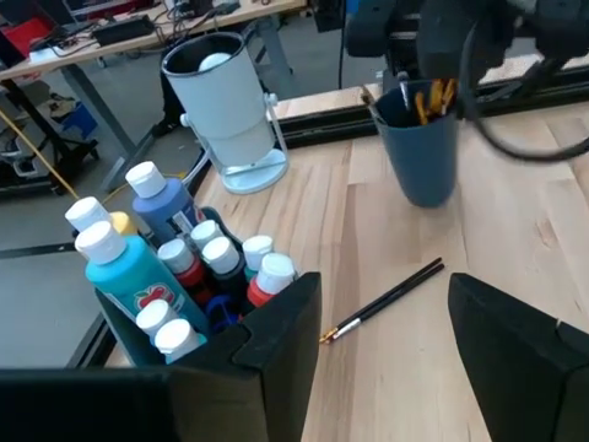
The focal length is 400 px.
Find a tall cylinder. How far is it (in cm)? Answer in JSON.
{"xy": [223, 103], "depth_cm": 49.6}
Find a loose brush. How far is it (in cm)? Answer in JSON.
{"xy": [385, 298], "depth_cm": 39.8}
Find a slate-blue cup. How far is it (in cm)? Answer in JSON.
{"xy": [421, 147], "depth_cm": 39.0}
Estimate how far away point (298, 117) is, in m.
0.690
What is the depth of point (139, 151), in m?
2.708
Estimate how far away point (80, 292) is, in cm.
185.4
